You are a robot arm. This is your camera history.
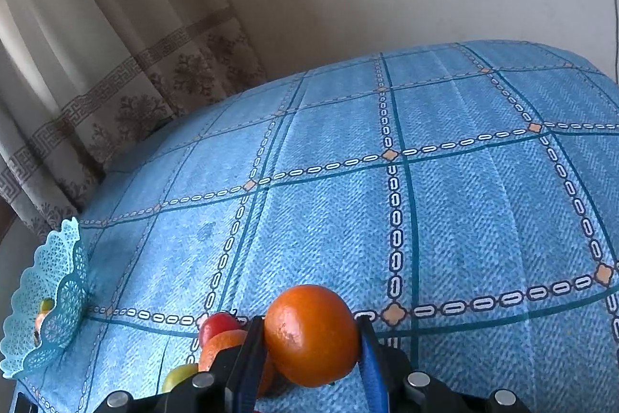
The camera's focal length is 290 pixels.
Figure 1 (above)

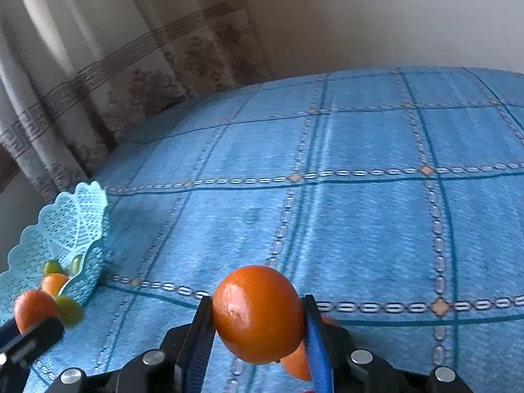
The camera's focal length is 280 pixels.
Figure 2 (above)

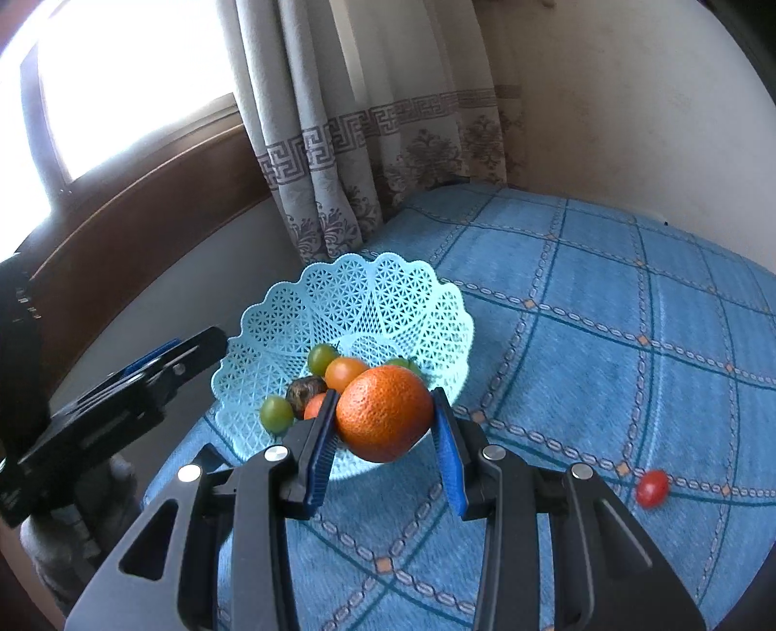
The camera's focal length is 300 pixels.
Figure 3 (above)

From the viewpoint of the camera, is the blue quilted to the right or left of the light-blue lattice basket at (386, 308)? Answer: Right.
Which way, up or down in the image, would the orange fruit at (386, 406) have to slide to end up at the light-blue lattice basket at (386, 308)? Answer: Up.
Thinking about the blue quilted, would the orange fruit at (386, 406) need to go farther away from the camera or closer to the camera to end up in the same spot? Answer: Farther.
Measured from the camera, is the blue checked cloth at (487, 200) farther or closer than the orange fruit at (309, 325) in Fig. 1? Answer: Farther.
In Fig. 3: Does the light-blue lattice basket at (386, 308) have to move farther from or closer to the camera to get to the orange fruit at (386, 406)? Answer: Closer.
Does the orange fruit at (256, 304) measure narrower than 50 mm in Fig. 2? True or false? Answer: True.
